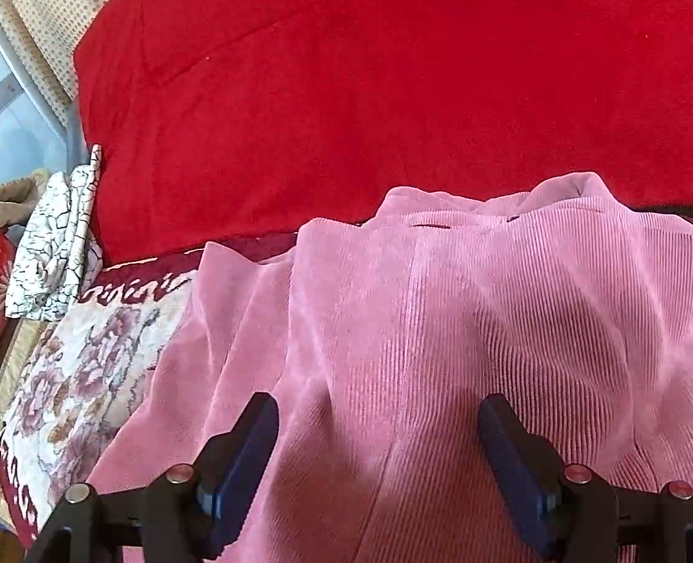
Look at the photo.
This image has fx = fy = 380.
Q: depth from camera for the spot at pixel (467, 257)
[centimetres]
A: 14.8
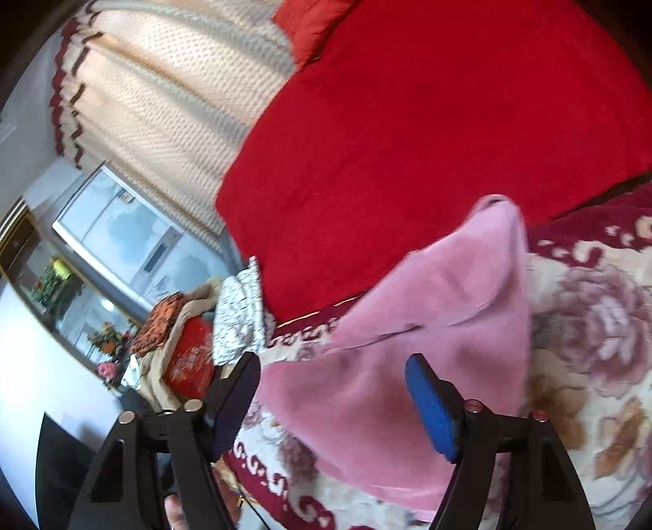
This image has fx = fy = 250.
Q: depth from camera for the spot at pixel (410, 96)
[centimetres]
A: 31.0
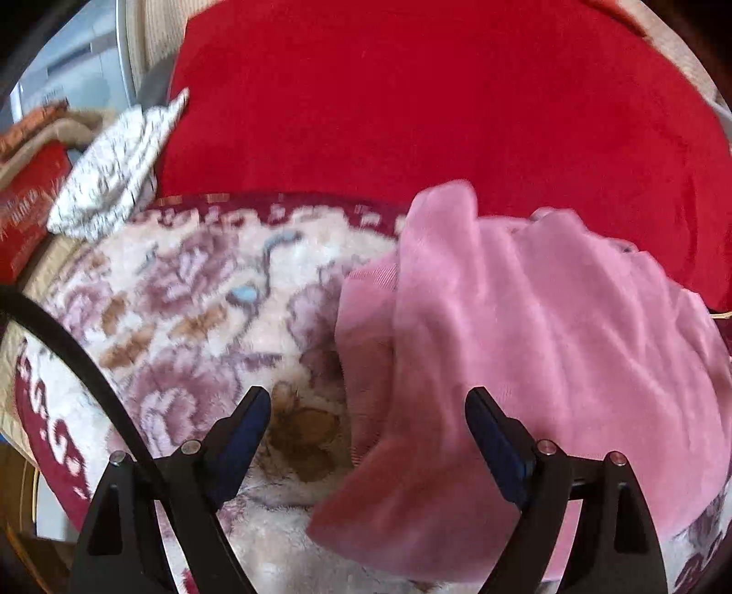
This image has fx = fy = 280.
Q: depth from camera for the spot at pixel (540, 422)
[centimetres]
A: 10.6
